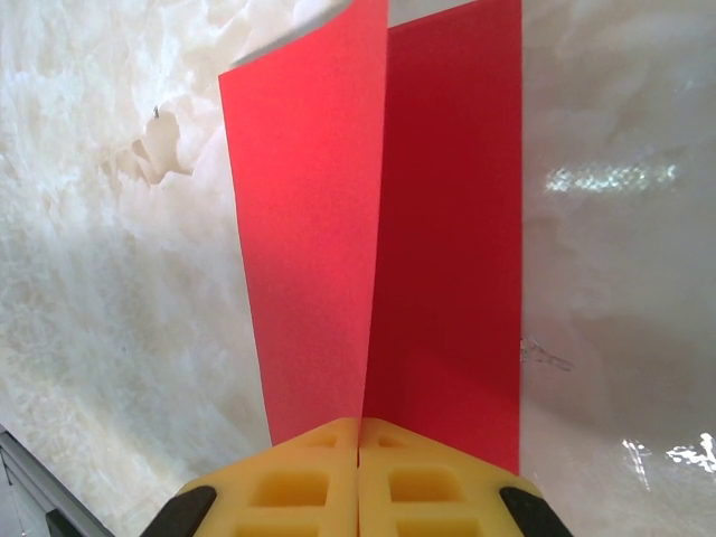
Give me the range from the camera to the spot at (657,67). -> 7.6 centimetres
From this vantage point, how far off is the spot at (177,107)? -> 16.5 centimetres
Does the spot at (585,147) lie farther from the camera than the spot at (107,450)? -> No
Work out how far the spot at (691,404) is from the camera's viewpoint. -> 8.3 centimetres
